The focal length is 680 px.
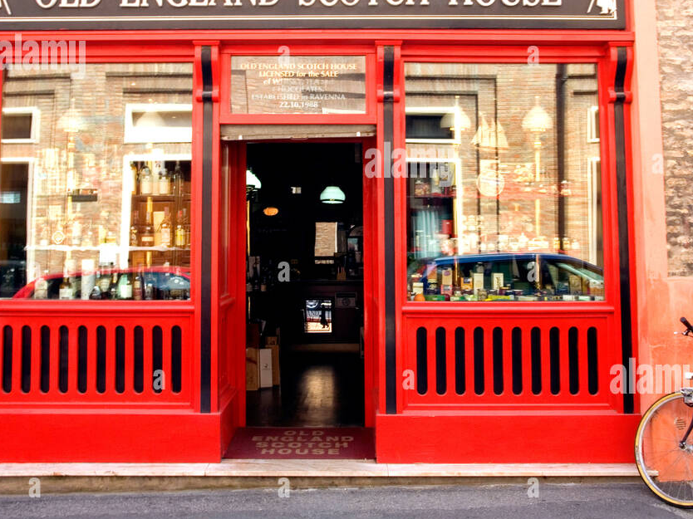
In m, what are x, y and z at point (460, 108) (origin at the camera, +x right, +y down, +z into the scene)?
(1.02, -1.35, 5.93)

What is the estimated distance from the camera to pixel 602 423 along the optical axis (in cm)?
560

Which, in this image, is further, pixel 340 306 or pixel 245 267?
pixel 340 306

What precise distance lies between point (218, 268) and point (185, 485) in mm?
1752

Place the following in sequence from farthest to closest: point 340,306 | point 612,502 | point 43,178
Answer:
point 340,306
point 43,178
point 612,502

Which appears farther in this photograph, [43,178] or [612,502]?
[43,178]

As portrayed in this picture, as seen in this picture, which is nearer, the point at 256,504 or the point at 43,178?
the point at 256,504

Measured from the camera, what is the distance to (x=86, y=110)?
20.5ft

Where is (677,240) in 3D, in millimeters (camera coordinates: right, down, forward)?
(2756, -154, 5456)

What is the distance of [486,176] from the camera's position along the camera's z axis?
238 inches

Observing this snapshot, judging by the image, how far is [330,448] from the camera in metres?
6.23

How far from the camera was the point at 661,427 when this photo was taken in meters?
5.38

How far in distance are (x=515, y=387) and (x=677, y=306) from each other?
1.50 metres

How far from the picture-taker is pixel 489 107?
5.94 meters

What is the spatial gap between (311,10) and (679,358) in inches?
167

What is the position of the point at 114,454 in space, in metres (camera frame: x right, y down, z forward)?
(-1.88, 1.58, 5.93)

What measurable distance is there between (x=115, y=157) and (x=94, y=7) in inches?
51.1

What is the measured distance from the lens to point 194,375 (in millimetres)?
5946

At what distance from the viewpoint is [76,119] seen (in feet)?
20.5

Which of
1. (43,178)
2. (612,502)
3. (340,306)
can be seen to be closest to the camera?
(612,502)

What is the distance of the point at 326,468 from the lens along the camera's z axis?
18.7 ft

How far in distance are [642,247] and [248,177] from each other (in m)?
6.54

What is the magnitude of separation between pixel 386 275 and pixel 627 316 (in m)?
2.06
